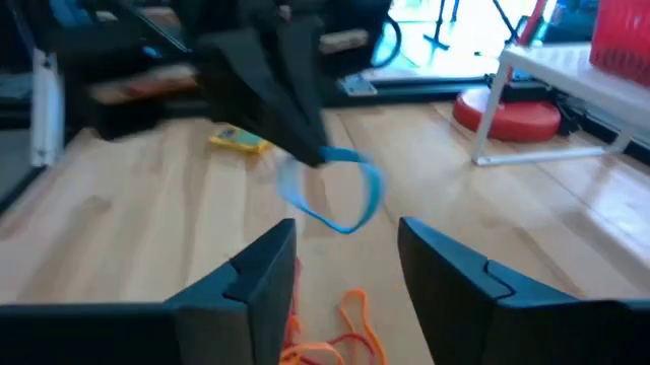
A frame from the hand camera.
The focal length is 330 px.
1. If the hand keeps moving straight where it points, how far until the fingertips are level with the red basket seen at (622, 34)?
a. 12 inches
b. 3 inches
c. 4 inches
d. 7 inches
d.
2. Looking at the gripper, is the red basket seen at (622, 34) off to its left or its right?
a. left
b. right
b.
